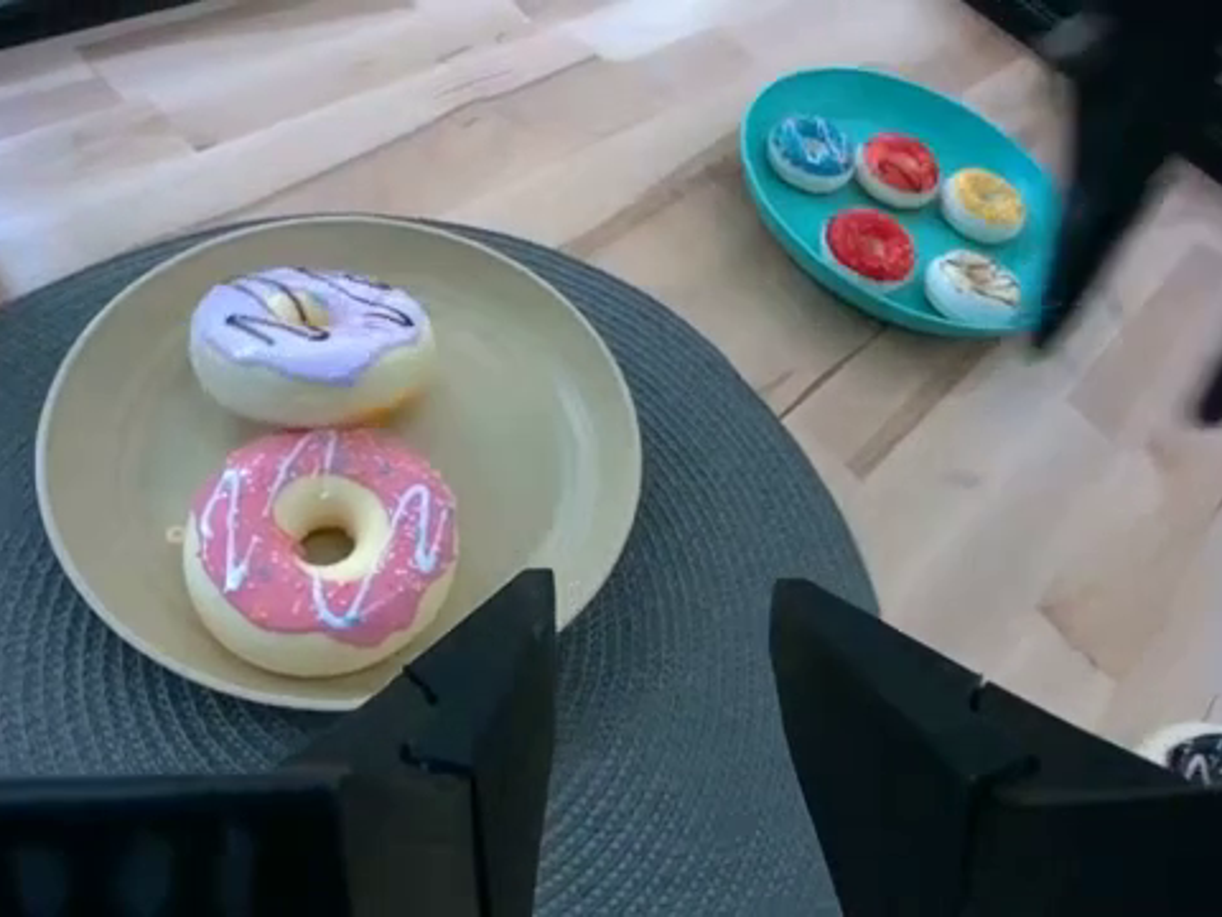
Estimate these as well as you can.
the depth move for the pink donut to reach the teal plate located at [866, 100], relative to the camera, is farther
For the beige plate located at [523, 421] to get to the teal plate located at [866, 100], it must be dragged across the image to the right.
The side of the image the teal plate located at [866, 100] must move toward to reach the pink donut is the left.
the depth move for the teal plate located at [866, 100] to reach the beige plate located at [523, 421], relative to the camera, is closer
Vertical direction in the photo, the teal plate located at [866, 100] to the pink donut: down.
